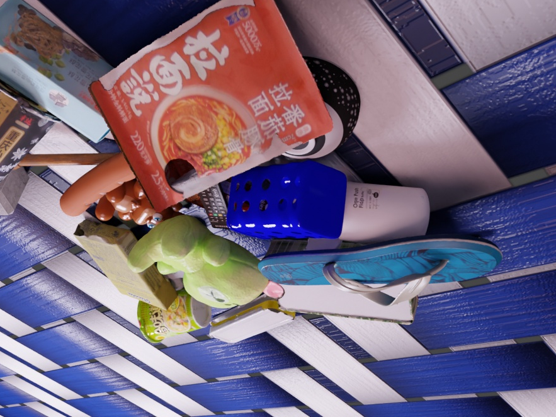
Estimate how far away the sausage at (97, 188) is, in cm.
77.0
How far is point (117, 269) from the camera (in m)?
0.956
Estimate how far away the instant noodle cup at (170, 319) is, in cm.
104.3
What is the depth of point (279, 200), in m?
0.645
